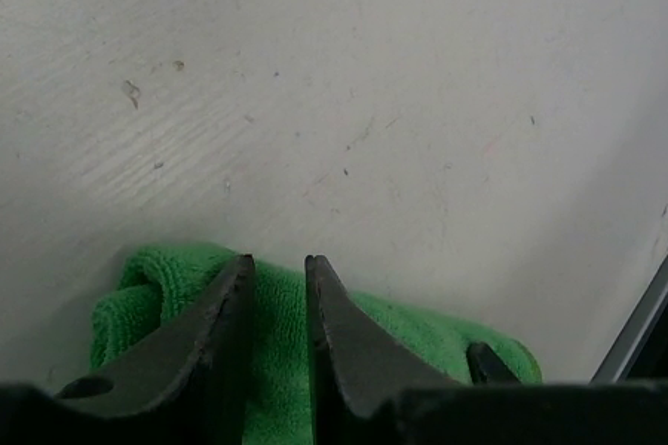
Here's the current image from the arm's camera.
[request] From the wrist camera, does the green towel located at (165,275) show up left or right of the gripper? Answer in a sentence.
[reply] Compared with the jaws, the green towel is off to the left.
